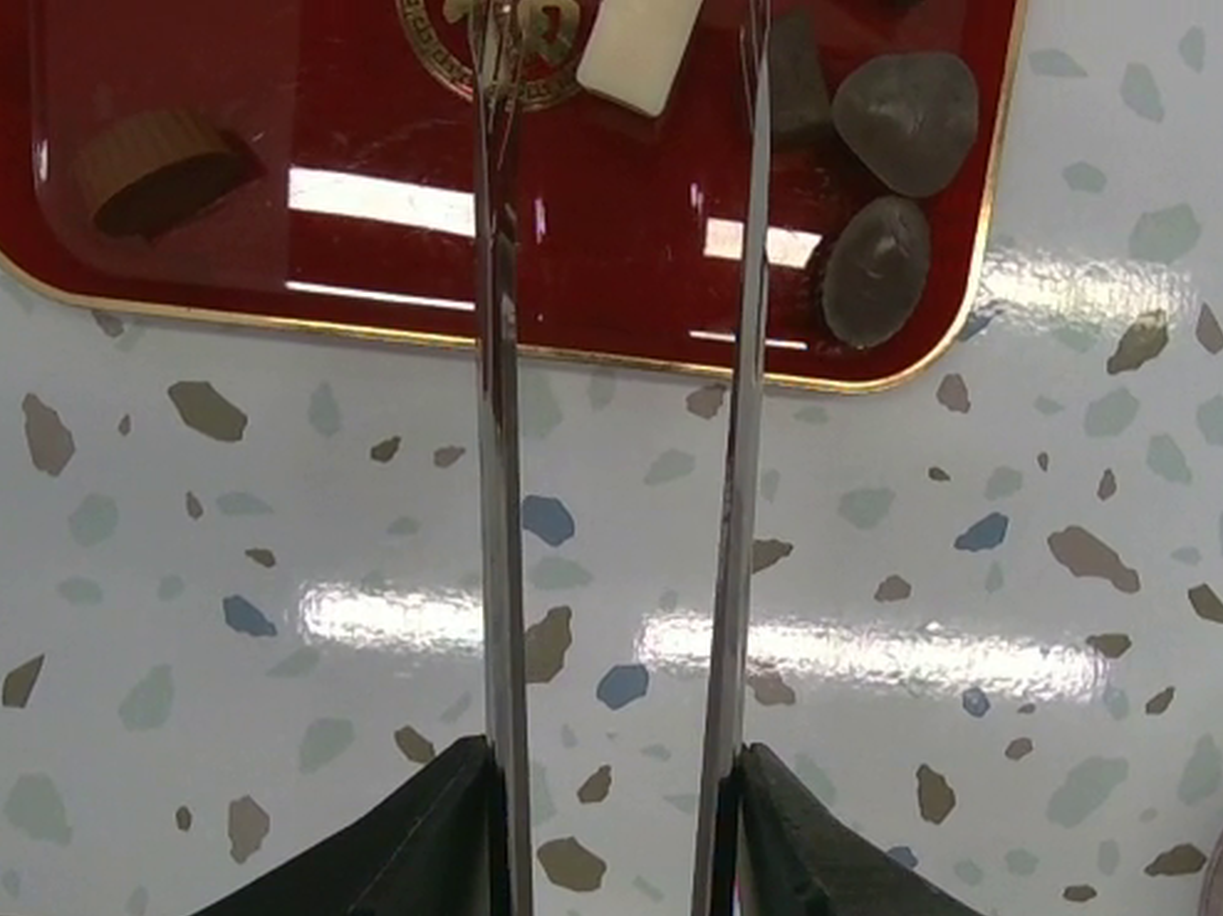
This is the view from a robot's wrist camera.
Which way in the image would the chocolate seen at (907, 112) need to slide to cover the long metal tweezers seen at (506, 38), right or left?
left
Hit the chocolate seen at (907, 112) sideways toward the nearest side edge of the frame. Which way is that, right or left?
right
